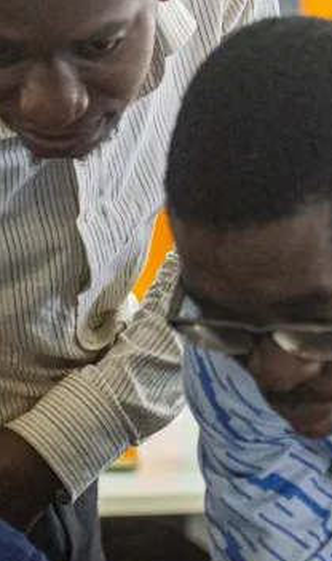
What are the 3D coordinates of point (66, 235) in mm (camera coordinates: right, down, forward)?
(-96, -43, 1720)

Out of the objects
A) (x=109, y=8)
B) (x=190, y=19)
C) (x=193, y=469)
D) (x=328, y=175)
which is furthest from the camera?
(x=193, y=469)

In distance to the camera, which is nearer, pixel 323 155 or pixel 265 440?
pixel 323 155

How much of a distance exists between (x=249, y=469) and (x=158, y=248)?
995mm

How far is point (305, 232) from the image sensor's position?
1.11 metres

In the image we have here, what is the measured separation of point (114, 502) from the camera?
1.97 m

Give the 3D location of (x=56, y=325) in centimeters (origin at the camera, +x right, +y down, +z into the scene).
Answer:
(-11, 4, 176)

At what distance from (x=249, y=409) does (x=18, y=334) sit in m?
0.46

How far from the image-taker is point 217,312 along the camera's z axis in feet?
3.83

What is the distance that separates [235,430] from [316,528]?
0.44ft

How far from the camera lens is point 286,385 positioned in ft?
3.76

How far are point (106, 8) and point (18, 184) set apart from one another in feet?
1.22

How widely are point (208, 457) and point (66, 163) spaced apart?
38cm

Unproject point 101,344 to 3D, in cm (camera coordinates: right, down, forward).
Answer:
(-7, 6, 181)

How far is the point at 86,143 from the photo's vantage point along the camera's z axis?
1412 millimetres

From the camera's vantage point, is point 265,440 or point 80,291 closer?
point 265,440

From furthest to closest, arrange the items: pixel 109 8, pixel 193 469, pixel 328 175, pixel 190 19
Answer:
1. pixel 193 469
2. pixel 190 19
3. pixel 109 8
4. pixel 328 175

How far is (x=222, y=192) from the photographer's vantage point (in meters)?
1.12

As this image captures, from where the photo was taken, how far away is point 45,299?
1.74 metres

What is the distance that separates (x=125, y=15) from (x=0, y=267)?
42 centimetres

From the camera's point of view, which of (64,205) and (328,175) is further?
(64,205)

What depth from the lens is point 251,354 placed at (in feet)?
3.80

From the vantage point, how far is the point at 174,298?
50.2 inches
